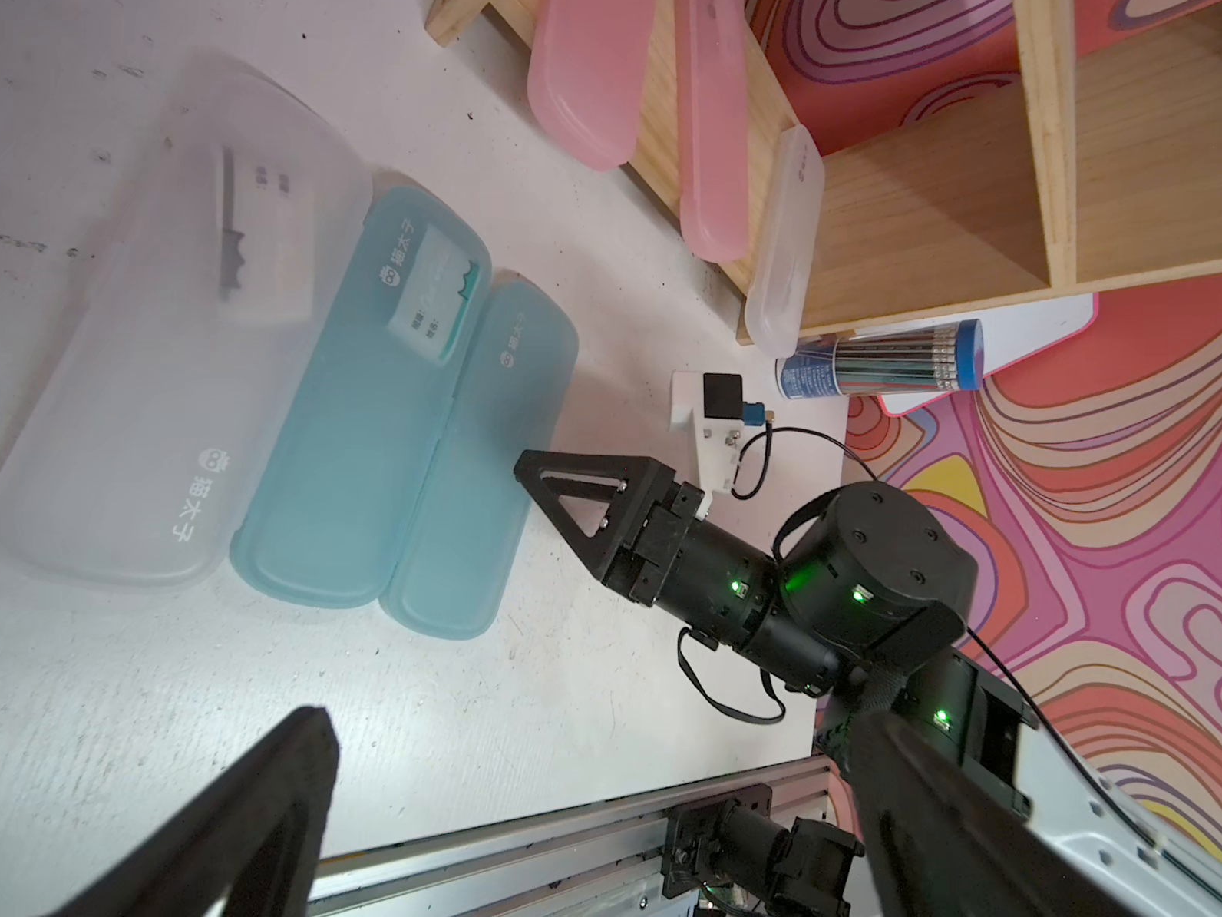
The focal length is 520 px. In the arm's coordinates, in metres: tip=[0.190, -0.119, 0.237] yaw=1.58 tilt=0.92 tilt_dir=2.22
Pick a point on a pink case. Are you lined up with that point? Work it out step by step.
Pink case: at (589, 54)
Spot straight below the gripper: (275, 573)
Offset right in the picture ≈ 0.133 m
Offset up in the picture ≈ 0.266 m
Picture right, in the arm's axes = (cos(yaw), sin(yaw)) = (cos(1.58), sin(1.58)) = (-0.009, 1.000)
Picture up, in the arm's axes = (-sin(yaw), cos(yaw)) = (-1.000, -0.009)
Move = offset right * picture right + offset up * picture up = 0.133 * (-0.009, 1.000) + 0.266 * (-1.000, -0.009) = (-0.267, 0.131) m
Target = tip + move = (0.190, -0.119) + (-0.267, 0.131) = (-0.077, 0.012) m
Distance to move = sqrt((-0.267)^2 + 0.131^2) = 0.297 m
Lined up (within 0.02 m)? 0.297 >= 0.02, so no
